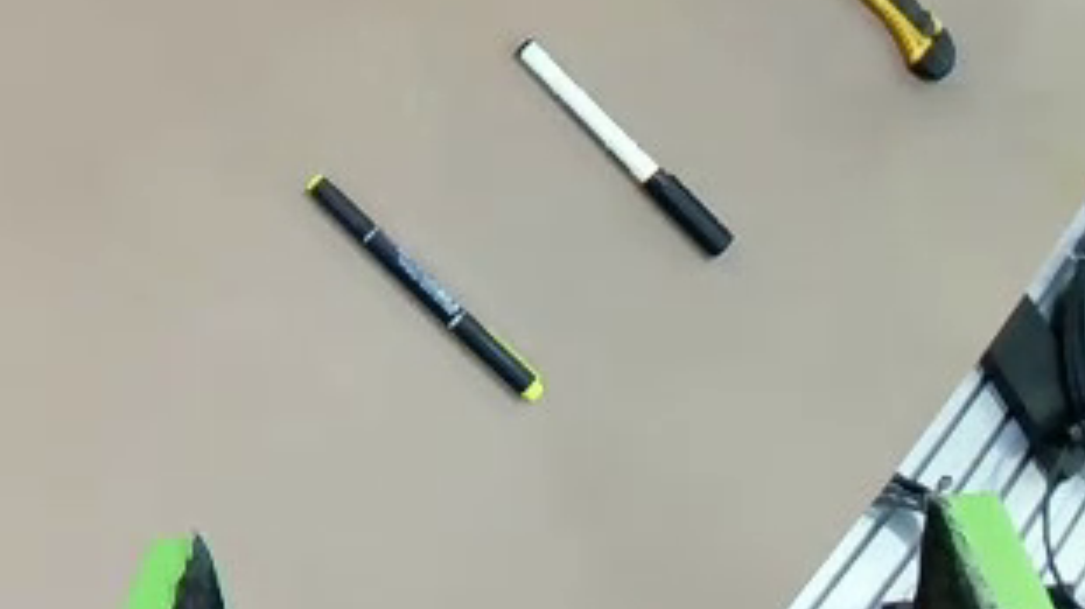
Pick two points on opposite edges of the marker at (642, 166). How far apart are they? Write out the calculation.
True span ≈ 13.7 cm
Edges: (521, 45), (724, 248)
Apparent span = √((724 − 521)² + (248 − 45)²) = 287 px
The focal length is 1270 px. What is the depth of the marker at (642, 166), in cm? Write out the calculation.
Distance = focal length × true span ÷ apparent span = 1270 × 13.7 ÷ 287 = 60.6 cm
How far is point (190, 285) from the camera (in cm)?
51.4
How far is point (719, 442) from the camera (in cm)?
56.2
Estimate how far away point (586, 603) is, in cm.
51.3
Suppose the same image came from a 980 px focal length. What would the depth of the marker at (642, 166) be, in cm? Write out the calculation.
Distance = focal length × true span ÷ apparent span = 980 × 13.7 ÷ 287 = 46.8 cm
